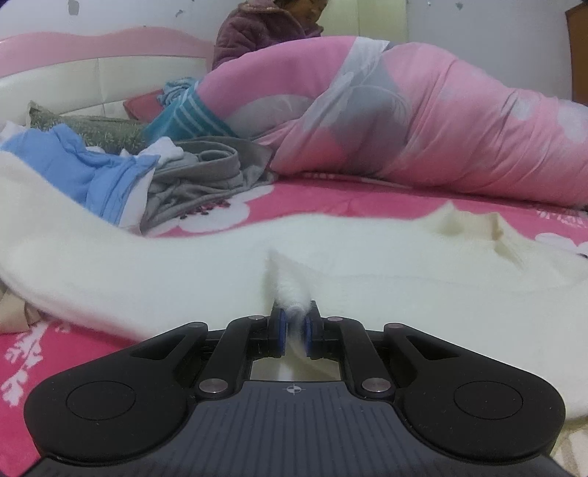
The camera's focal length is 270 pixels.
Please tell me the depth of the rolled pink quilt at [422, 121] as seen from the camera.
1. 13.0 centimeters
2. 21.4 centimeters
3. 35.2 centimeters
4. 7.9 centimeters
3
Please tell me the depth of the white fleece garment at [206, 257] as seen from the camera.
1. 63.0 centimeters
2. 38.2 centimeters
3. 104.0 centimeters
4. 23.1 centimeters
4
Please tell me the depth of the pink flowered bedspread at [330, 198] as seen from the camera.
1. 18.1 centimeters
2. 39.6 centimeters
2
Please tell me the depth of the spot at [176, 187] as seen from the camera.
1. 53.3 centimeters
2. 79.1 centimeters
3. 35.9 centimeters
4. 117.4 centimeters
3
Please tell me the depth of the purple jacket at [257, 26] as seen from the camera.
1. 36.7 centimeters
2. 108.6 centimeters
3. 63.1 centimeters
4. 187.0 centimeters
3
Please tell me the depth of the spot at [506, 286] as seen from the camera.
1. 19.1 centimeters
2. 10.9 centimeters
1
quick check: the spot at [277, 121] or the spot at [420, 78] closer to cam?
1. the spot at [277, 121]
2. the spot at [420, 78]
2
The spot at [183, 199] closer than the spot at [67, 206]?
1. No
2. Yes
1
